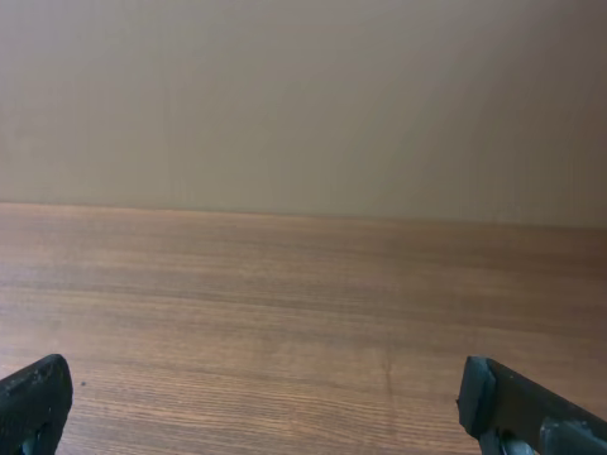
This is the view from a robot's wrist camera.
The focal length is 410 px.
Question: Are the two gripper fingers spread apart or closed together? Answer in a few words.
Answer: Spread wide apart

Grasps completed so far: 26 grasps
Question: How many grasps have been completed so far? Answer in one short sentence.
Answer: So far, 26 grasps have been completed.

Question: the point at [321, 329] vs the pale wall located at [277, 87], which is further away
Answer in a sentence.
Answer: Checking the point at [321, 329] against the pale wall located at [277, 87], the farther from the camera turns out to be the pale wall located at [277, 87].

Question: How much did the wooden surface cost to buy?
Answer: The photo can't show what the wooden surface cost.

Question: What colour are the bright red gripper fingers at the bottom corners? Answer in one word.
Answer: Black

